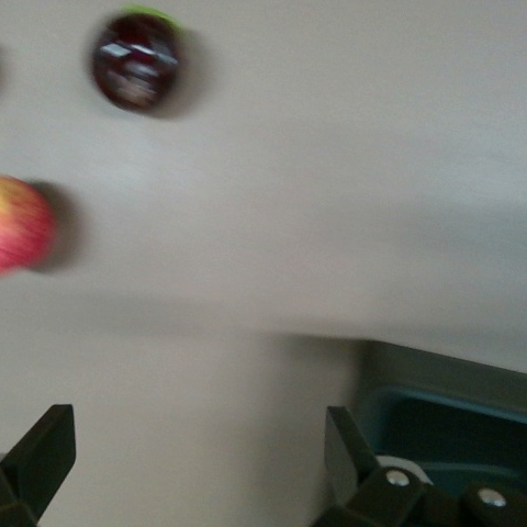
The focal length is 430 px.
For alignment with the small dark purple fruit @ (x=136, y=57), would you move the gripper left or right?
Left
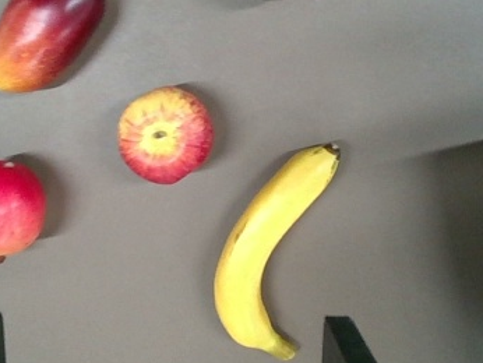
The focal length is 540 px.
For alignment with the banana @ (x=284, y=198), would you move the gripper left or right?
Right
